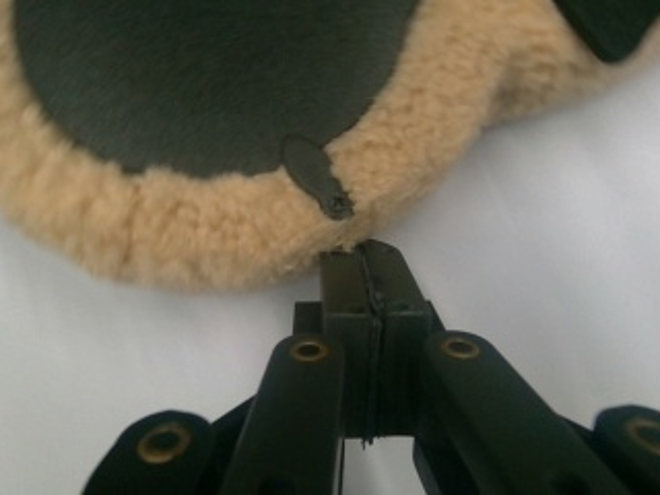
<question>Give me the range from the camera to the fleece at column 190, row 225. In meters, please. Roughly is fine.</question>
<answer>About 0.09 m.</answer>
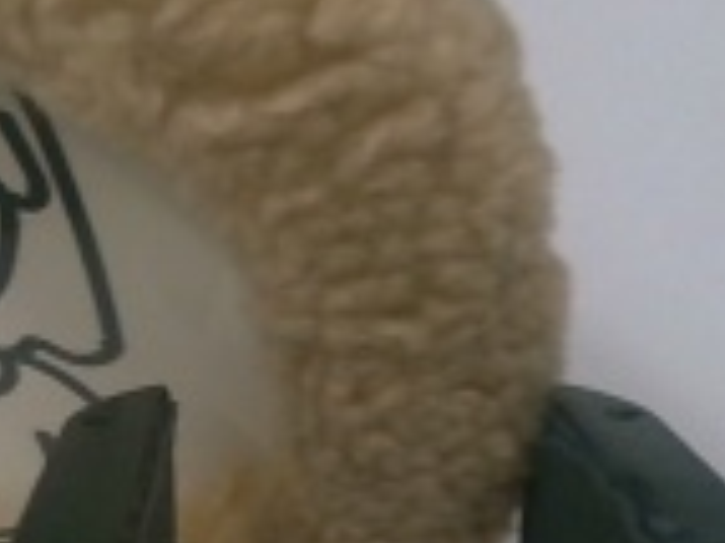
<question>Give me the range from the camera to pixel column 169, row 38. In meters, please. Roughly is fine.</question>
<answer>About 0.08 m.</answer>
